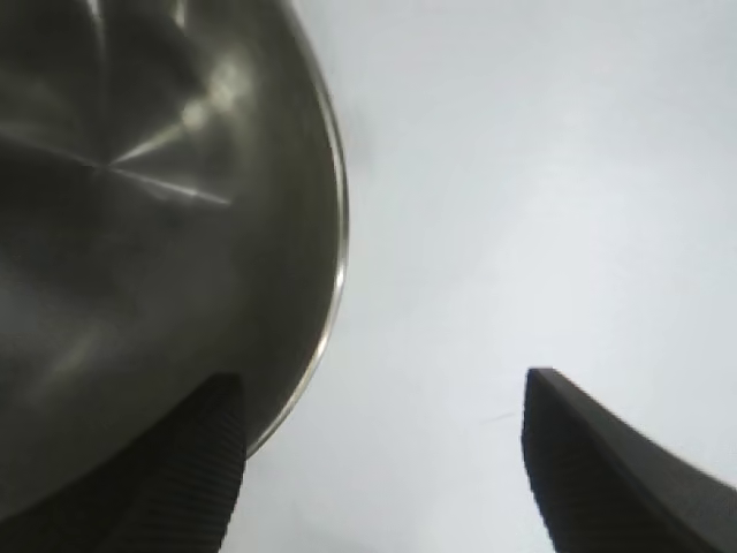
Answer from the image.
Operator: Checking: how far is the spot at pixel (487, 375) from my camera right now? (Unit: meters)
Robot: 0.276
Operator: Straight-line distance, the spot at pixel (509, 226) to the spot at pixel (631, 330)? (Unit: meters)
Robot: 0.076
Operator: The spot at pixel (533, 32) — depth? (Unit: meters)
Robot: 0.245
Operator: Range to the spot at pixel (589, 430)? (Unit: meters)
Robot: 0.092
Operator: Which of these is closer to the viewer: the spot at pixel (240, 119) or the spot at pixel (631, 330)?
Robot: spot at pixel (240, 119)
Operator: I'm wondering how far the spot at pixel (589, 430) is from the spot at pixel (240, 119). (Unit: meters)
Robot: 0.185
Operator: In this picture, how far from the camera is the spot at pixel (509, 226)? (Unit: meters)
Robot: 0.262
